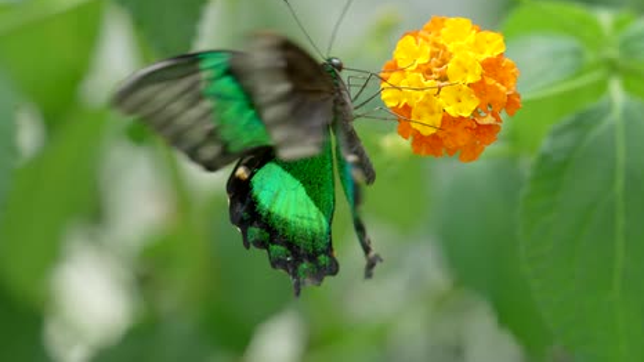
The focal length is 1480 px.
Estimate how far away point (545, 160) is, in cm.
37.2
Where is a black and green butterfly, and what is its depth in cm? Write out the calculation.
Pixel: (266, 144)
Edges: (185, 55), (373, 265)
Apparent size = √((373 − 185)² + (265 − 55)²) = 282 px
Real size ≈ 6.2 cm
Depth = focal length × real size ÷ apparent size = 1480 × 6.2 ÷ 282 = 32.5 cm
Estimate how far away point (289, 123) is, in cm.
30.2
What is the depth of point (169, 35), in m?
0.37
